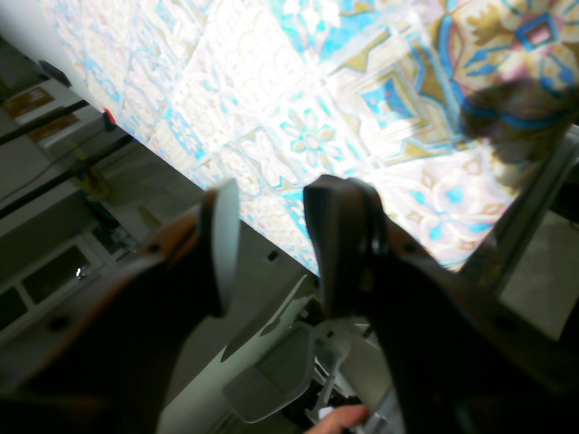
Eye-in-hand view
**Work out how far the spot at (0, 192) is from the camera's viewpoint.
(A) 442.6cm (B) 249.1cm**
(B)

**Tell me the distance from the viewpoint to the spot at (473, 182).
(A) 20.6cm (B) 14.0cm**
(A)

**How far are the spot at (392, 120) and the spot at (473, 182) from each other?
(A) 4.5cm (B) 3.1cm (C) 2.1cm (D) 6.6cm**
(D)

